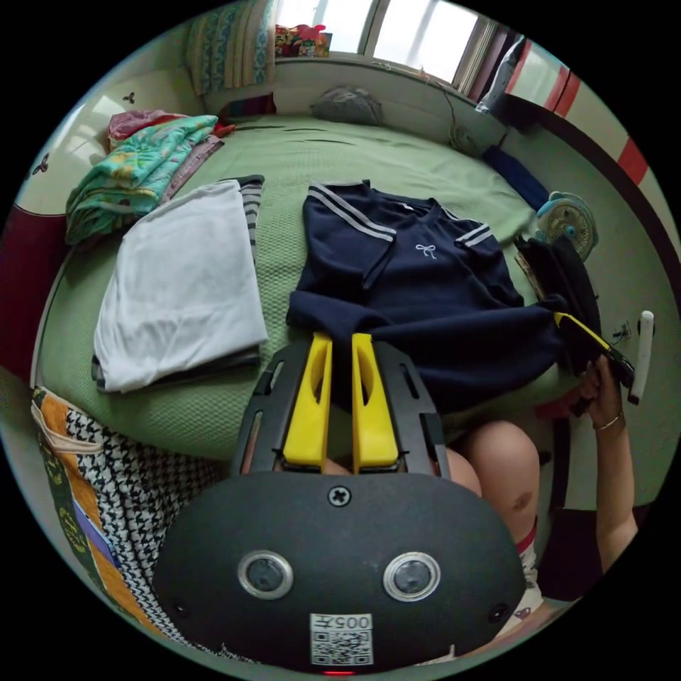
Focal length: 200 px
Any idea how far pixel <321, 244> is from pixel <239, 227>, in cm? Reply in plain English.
In the real scene, pixel <321, 244> and pixel <239, 227> are separated by 14.0 cm, point to point.
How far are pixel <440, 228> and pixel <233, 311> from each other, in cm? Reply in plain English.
The distance of pixel <440, 228> from pixel <233, 311> is about 44.4 cm.
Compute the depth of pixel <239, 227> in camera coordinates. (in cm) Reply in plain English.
From the look of it, pixel <239, 227> is 26.1 cm from the camera.
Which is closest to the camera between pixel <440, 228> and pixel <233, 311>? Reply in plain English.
In the comparison between pixel <440, 228> and pixel <233, 311>, the closer to the camera is pixel <233, 311>.
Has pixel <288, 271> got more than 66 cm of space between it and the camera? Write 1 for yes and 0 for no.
0
